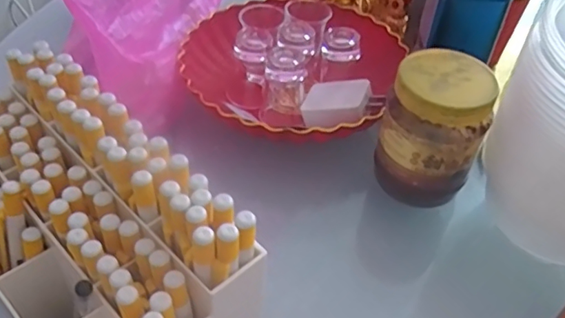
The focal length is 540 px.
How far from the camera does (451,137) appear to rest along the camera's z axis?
0.370 meters

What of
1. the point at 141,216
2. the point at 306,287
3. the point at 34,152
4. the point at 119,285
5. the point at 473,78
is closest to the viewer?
the point at 119,285

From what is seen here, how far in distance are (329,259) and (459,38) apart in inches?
9.26

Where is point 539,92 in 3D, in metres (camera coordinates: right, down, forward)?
(0.157, -0.041, 0.330)

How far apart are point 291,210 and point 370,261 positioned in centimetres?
9.0

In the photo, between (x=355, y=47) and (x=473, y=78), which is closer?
(x=473, y=78)

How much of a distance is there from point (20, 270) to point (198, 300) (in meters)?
0.112

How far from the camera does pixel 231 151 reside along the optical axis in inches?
18.32

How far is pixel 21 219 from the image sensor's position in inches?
11.56

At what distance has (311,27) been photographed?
488 millimetres

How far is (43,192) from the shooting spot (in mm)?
281

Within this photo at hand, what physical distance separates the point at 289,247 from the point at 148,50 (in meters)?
0.225

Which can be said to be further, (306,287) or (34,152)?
(306,287)

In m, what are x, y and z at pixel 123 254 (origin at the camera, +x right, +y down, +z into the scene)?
(-0.081, 0.049, 0.275)

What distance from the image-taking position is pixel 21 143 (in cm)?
30.4

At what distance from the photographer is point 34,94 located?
1.057ft

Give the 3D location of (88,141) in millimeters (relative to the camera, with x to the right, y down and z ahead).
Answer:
(-105, -10, 290)

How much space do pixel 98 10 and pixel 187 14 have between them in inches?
6.54

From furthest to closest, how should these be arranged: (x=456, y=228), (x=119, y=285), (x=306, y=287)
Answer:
(x=306, y=287), (x=456, y=228), (x=119, y=285)

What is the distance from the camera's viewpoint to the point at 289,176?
1.603 feet

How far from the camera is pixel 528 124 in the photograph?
1.132 ft

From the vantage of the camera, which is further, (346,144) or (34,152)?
(346,144)

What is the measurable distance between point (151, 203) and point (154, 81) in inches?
7.84
